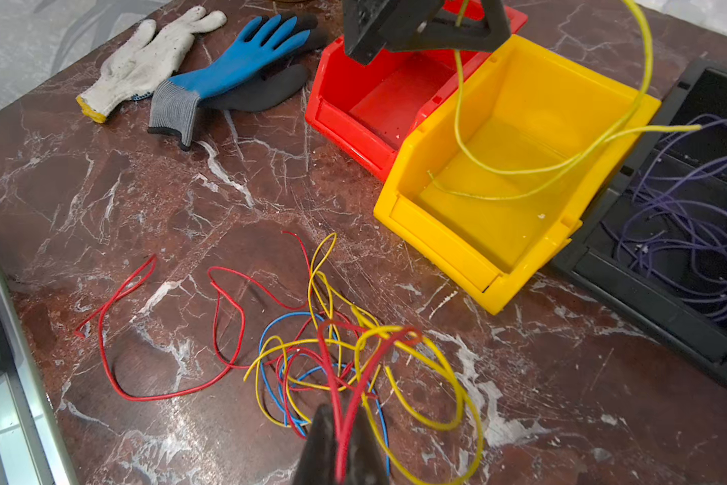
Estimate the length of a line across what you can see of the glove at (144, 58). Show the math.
Physical size ≈ 21.8 cm
Edges: (86, 115), (200, 6)
Size in pixels = √((200 − 86)² + (115 − 6)²) = 158 px
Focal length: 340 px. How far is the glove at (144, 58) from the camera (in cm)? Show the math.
Distance = focal length × physical size / size in pixels = 340 × 21.8 / 158 = 46.9 cm
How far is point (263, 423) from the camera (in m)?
0.260
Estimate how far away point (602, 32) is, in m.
0.390
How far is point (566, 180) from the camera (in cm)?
31.1
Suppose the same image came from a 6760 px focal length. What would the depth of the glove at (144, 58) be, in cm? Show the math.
Distance = focal length × physical size / size in pixels = 6760 × 21.8 / 158 = 932.7 cm
